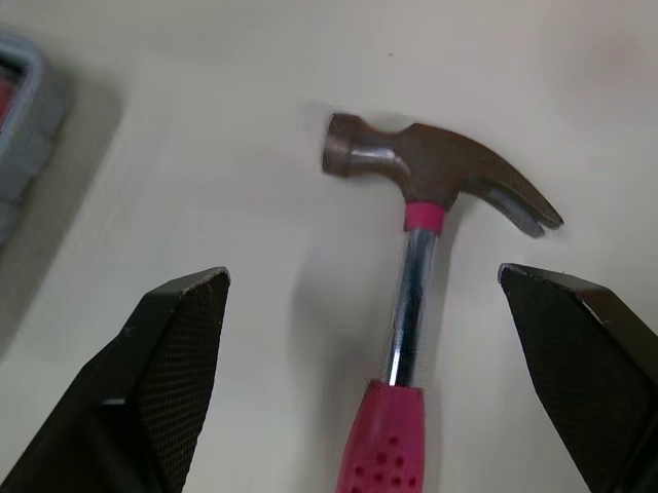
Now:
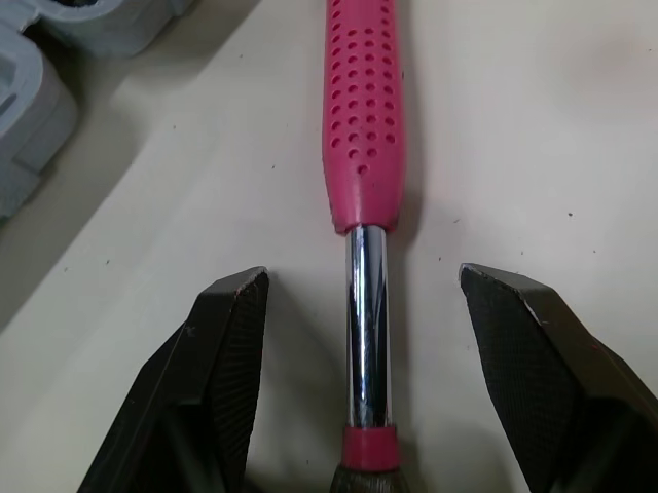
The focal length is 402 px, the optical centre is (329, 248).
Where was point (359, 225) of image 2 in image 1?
moved
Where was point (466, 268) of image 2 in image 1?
on the gripper
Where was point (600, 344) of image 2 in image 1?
on the gripper
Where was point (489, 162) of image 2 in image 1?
[273, 424]
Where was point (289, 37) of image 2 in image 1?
[78, 322]
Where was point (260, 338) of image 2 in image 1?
on the gripper
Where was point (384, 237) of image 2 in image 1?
moved
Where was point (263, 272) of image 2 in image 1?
on the gripper
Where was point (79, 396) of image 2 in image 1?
out of view
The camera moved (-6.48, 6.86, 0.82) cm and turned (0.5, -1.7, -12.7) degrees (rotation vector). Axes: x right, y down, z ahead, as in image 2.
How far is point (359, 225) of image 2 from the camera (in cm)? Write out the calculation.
Same point in image 1: it moved, so can't triangulate
Estimated depth ≈ 9.7 cm
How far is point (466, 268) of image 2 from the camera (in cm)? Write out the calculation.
Same point in image 1: it moves with the camera, so can't triangulate
Estimated depth ≈ 9.3 cm
